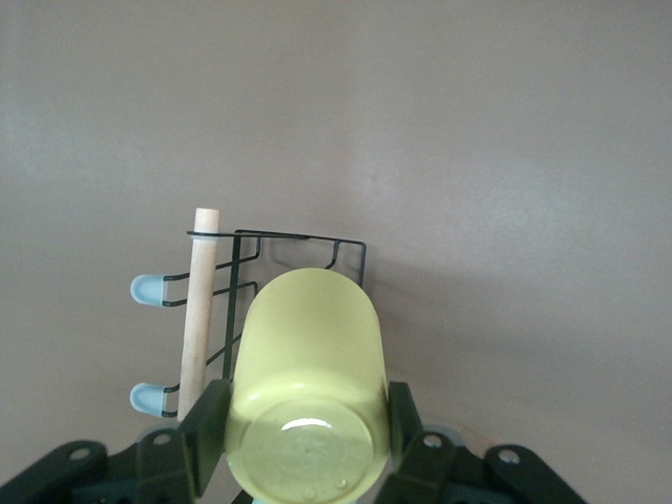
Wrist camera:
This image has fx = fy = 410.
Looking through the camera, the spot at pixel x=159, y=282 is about 0.26 meters away.
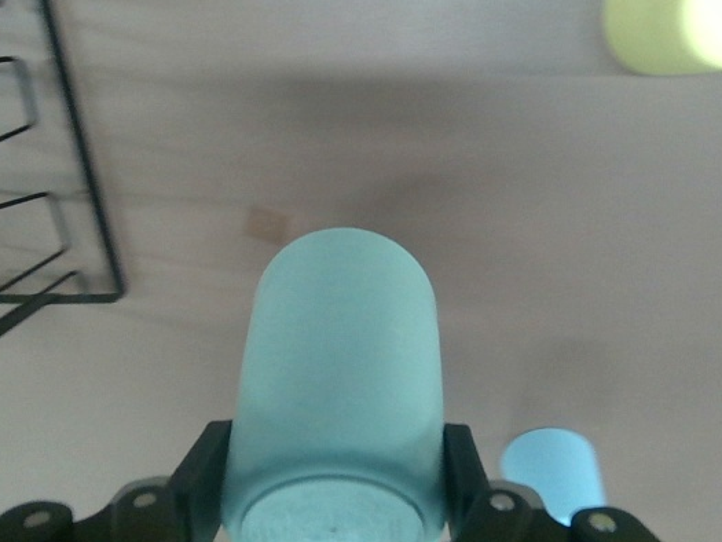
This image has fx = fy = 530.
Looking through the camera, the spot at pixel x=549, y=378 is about 0.41 meters away.
